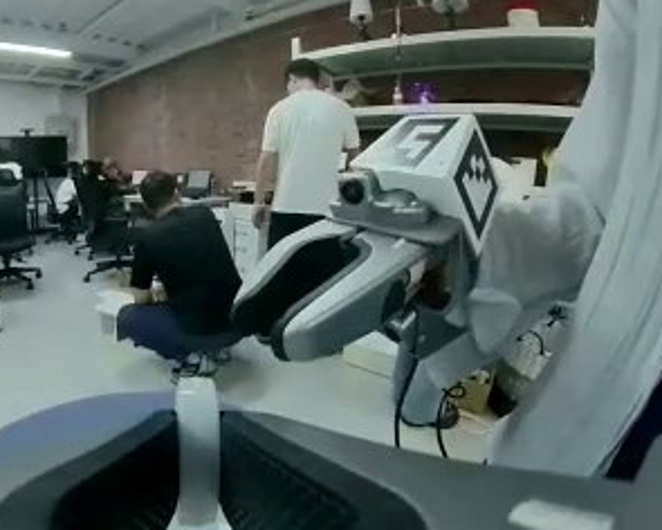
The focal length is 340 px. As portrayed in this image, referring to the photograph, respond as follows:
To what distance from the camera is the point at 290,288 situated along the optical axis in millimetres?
232

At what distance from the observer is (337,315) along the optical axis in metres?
0.183

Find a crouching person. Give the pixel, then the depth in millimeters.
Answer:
[185, 275], 1363 millimeters

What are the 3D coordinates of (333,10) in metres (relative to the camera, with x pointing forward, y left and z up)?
(2.758, -0.187, 2.292)

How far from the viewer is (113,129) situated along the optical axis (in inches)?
158.50

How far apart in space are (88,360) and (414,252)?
74.02 inches

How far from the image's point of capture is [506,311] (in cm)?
28.5

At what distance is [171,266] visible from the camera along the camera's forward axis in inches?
52.52

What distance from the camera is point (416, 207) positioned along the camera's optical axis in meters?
0.218

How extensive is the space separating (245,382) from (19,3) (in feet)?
13.174

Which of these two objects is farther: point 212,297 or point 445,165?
point 212,297

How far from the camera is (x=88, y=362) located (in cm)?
144.4

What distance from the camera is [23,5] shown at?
1.846 m

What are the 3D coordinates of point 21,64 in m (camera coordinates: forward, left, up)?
(2.780, 3.867, 2.815)

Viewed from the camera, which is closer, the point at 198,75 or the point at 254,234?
the point at 254,234

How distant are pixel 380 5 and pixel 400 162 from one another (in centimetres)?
312.7

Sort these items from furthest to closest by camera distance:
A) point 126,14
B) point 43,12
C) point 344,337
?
point 126,14 → point 43,12 → point 344,337

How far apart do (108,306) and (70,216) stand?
10.345ft
